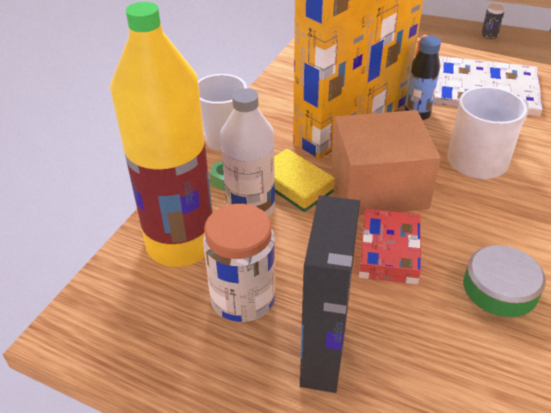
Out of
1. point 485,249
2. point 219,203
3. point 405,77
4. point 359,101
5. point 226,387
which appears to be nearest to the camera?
point 226,387

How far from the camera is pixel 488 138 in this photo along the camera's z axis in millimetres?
820

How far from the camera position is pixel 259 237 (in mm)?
624

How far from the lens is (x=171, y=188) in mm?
668

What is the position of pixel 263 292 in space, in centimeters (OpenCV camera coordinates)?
(-1.3, 9.2, 66.6)

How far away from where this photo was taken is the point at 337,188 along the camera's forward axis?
2.792 ft

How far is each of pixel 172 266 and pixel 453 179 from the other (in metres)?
0.41

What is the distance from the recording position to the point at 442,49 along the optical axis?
112.7 centimetres

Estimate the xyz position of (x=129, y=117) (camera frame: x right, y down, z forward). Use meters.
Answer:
(-0.143, -0.087, 0.609)

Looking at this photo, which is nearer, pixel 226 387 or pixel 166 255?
pixel 226 387

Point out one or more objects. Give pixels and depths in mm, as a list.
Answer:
- mug (485, 138): 822 mm
- sponge (300, 181): 827 mm

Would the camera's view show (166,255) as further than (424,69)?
No

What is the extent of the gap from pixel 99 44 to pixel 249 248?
2.21 m

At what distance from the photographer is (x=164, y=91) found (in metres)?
0.59

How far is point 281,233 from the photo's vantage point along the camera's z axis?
794mm

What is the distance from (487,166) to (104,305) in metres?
0.53

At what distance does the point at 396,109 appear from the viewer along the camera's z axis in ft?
3.25

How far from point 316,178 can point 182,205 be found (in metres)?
0.22
